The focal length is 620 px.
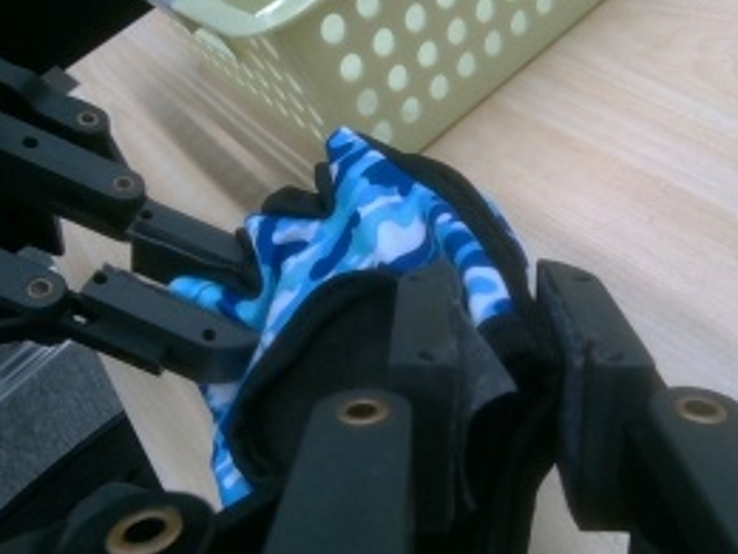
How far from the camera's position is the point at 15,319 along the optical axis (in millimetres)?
142

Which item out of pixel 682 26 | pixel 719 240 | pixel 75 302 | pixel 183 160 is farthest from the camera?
pixel 183 160

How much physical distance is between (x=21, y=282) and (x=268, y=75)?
135 millimetres

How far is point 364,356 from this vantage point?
0.104 metres

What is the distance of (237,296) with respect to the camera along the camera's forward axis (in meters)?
0.162

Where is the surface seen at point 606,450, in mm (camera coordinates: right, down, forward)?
(30, 22, 76)

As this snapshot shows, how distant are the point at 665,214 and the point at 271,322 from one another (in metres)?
0.133

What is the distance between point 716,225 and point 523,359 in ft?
0.430

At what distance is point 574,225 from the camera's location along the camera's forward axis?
20.4 cm

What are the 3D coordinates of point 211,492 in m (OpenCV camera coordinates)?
(-0.049, 0.068, 0.201)

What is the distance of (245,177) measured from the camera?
29.2 cm

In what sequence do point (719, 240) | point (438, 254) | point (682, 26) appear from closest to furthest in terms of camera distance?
point (438, 254) < point (719, 240) < point (682, 26)

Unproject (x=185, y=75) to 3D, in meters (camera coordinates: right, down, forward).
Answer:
(-0.106, -0.118, 0.373)

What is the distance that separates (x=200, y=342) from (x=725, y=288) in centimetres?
14.5

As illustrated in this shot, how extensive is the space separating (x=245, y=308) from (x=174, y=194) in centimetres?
16.5

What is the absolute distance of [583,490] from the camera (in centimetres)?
7.7

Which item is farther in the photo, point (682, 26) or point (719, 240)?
point (682, 26)

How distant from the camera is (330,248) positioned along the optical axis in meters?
0.126

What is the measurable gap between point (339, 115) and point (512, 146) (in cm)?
6.9

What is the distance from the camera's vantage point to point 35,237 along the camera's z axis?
20.7 centimetres

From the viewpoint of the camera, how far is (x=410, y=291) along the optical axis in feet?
0.298

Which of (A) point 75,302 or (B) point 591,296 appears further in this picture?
(A) point 75,302

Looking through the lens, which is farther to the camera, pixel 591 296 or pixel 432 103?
pixel 432 103
